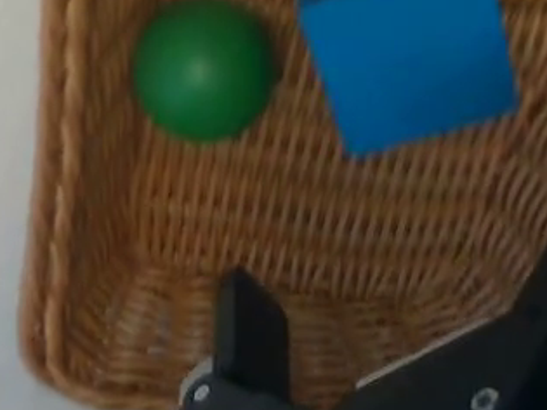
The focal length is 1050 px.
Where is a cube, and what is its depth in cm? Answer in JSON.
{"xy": [403, 26], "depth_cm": 27.4}
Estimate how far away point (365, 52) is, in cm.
28.0
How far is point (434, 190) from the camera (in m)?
0.380
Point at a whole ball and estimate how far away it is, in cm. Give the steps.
Location: (205, 65)
Edge pixels: (176, 138), (230, 2)
Apparent span = sqrt((230 - 176)^2 + (138 - 2)^2) = 146 px
True span: about 4.3 cm
Distance from the camera = focal length * true span / apparent span = 1050 * 4.3 / 146 = 30.9 cm
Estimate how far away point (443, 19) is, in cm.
27.3
